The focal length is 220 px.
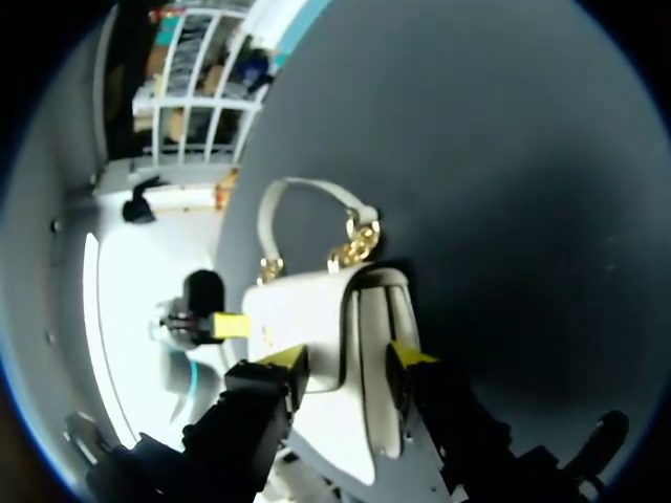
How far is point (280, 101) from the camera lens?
243 millimetres

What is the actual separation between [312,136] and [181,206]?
10.523ft

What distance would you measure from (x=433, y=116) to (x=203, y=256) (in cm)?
304.5

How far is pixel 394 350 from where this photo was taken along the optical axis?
3.86 inches

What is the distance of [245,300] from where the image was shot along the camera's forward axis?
22.7 cm

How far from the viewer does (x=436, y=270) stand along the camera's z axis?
11.0 centimetres

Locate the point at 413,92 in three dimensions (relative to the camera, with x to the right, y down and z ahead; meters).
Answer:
(0.041, -0.102, 0.102)

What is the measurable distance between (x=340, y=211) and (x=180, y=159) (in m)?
3.614

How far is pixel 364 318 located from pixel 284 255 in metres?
0.169

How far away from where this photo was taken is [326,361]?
10.0 cm

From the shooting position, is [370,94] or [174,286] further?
[174,286]

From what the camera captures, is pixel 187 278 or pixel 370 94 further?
pixel 187 278

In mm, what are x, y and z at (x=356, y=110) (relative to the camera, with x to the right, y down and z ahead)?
(9, -113, 140)

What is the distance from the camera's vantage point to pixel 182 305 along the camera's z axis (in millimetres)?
267

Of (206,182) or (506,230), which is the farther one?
(206,182)

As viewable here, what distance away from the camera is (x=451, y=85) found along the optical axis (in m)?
0.083

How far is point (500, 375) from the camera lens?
8.1 centimetres
